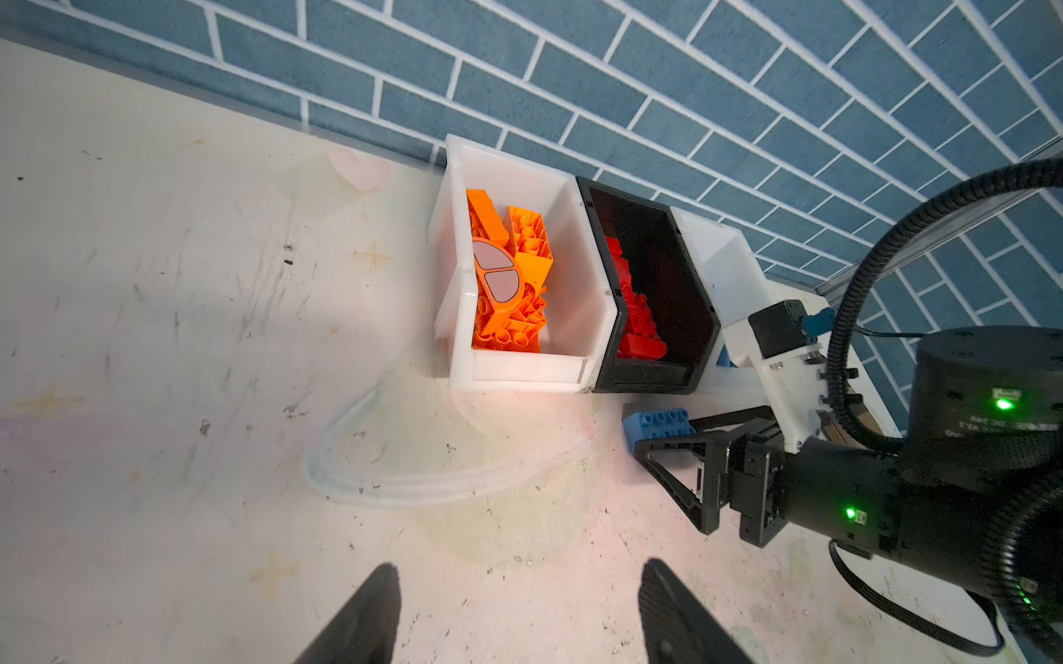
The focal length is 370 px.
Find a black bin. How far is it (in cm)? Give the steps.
Location: (625, 217)
Opposite edges: (643, 199), (659, 392)
Apparent size = sqrt((659 - 643)**2 + (392 - 199)**2) = 194 px
Actual size ~ 18.5 cm
Depth = focal length * actual size / apparent size = 370 * 18.5 / 194 = 35.3 cm
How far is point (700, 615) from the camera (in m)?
0.072
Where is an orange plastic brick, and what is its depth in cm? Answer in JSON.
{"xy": [481, 206], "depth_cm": 30.1}
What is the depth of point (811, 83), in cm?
38.6
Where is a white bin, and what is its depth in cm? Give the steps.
Location: (518, 183)
Opposite edges: (520, 389), (524, 160)
Apparent size = sqrt((524 - 520)**2 + (389 - 160)**2) = 229 px
Actual size ~ 18.5 cm
Depth = focal length * actual size / apparent size = 370 * 18.5 / 229 = 29.9 cm
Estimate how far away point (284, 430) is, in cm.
22.5
